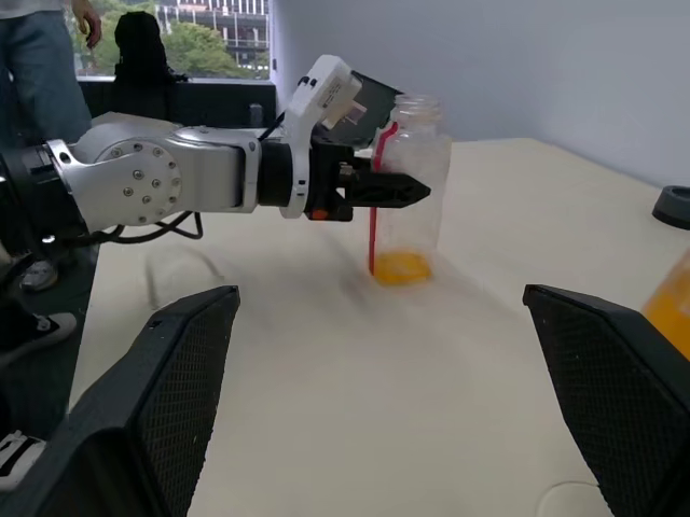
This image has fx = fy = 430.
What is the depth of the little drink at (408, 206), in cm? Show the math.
Physical span ≈ 16.9 cm
Edges: (402, 285), (417, 96)
Span in pixels = √((417 − 402)² + (285 − 96)²) = 190 px
Depth = focal length × physical span ÷ span in pixels = 430 × 16.9 ÷ 190 = 38.2 cm
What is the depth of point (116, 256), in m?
0.407
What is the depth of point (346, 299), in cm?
37.1
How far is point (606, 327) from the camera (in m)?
0.075
